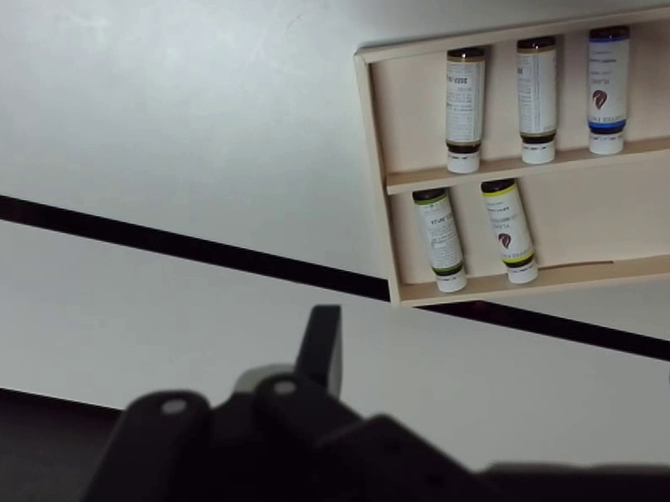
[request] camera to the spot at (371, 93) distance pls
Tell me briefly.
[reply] Somewhere near 0.397 meters.
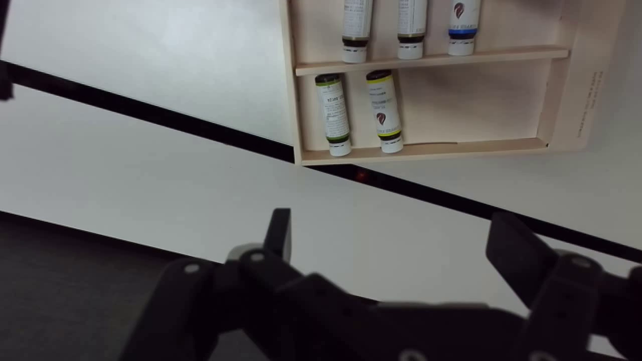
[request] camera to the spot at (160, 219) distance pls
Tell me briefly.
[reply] Somewhere near 0.421 meters.
